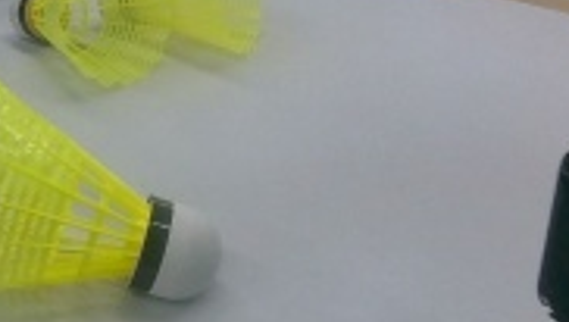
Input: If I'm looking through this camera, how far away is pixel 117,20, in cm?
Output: 33.1 centimetres
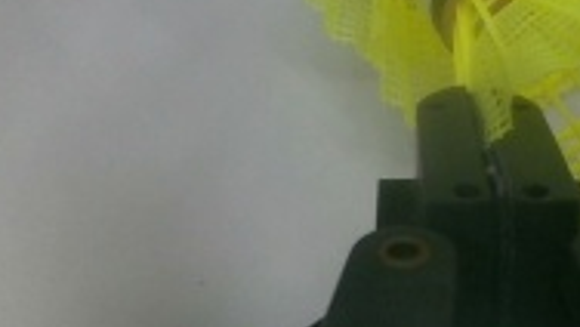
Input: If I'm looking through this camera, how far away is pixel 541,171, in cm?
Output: 7.9 centimetres
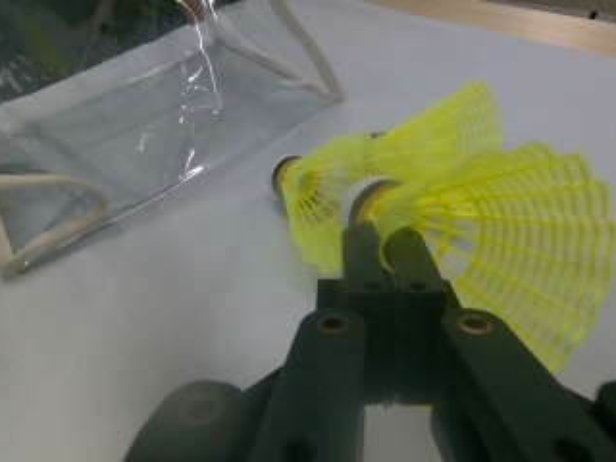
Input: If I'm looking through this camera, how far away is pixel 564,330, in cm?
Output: 13.3 centimetres
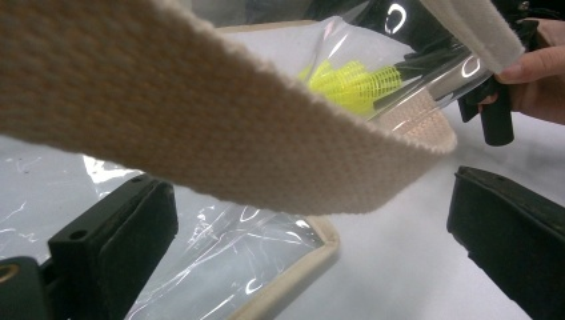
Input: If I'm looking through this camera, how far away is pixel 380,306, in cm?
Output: 15.5 centimetres
